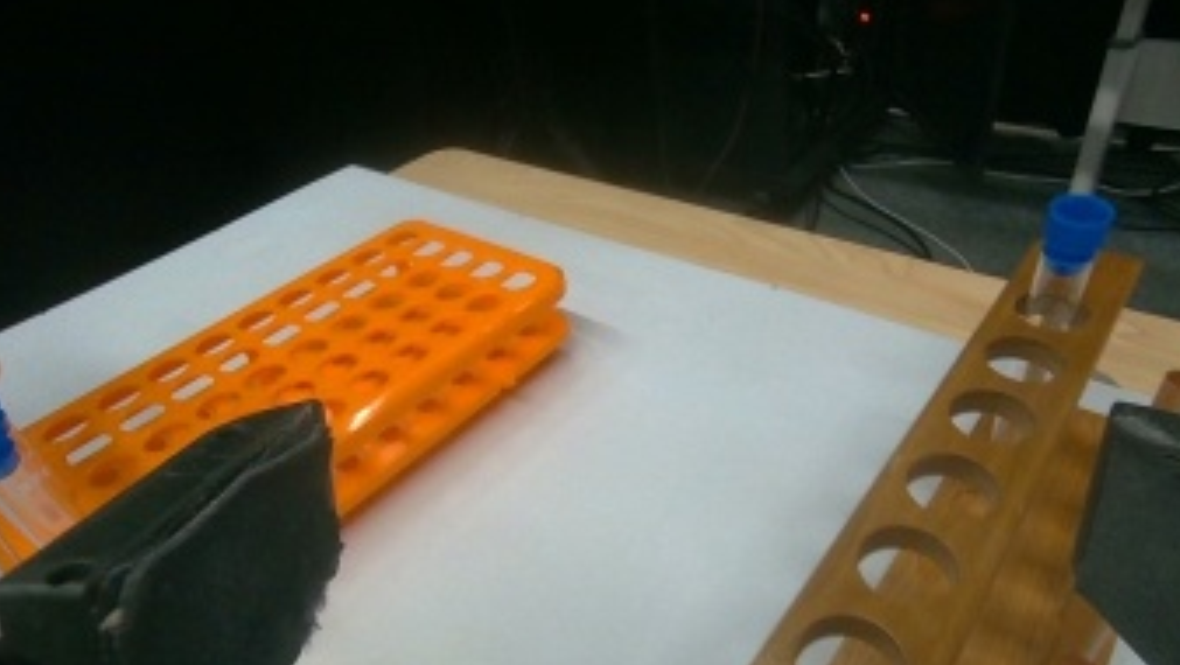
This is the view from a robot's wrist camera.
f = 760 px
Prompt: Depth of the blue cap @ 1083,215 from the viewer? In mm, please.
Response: approx. 220 mm

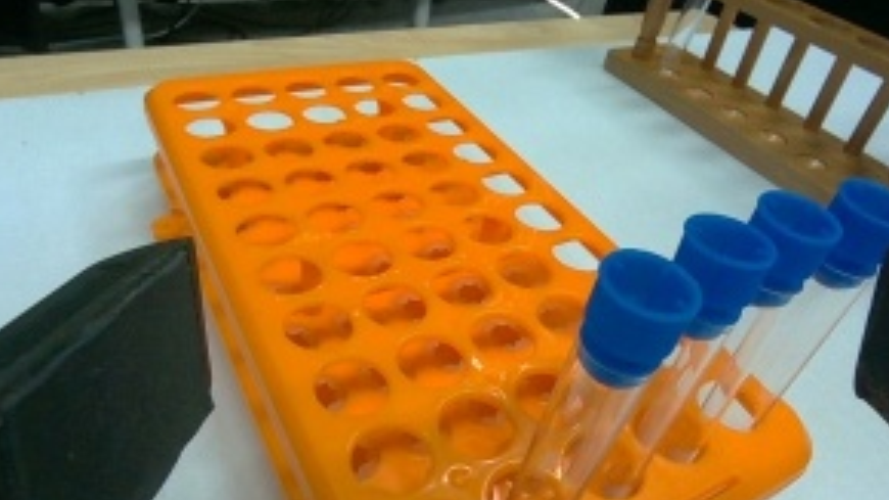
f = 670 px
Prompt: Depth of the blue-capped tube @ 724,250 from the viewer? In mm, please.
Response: approx. 118 mm

